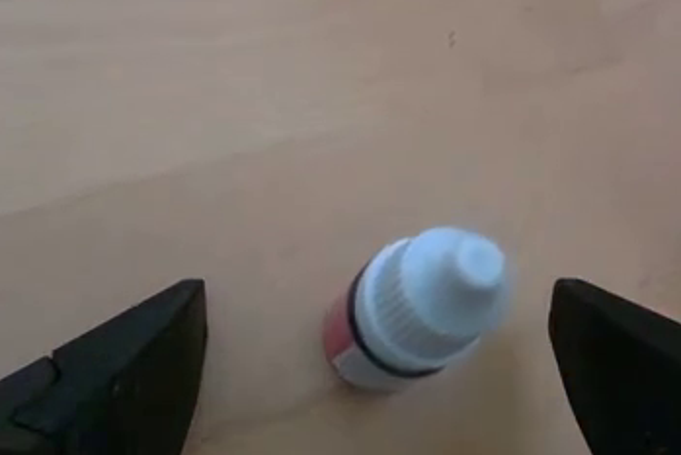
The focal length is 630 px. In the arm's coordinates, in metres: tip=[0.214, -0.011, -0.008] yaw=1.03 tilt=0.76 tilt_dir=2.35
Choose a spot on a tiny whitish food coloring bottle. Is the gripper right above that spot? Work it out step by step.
Tiny whitish food coloring bottle: pixel (422, 303)
Going straight down, the gripper lands at: (358, 306)
Offset right in the image ≈ -0.003 m
Offset up in the image ≈ -0.007 m
Image right, in the arm's axes = (cos(yaw), sin(yaw)) = (cos(1.03), sin(1.03)) = (0.515, 0.857)
Image up, in the arm's axes = (-sin(yaw), cos(yaw)) = (-0.857, 0.515)
Move = offset right * image right + offset up * image up = -0.003 * (0.515, 0.857) + (-0.007) * (-0.857, 0.515) = (0.004, -0.006) m
Goal = tip + move = (0.214, -0.011) + (0.004, -0.006) = (0.218, -0.017) m
Distance to move = sqrt(0.004^2 + (-0.006)^2) = 0.007 m
Lined up (within 0.02 m)? 0.007 < 0.02, so yes
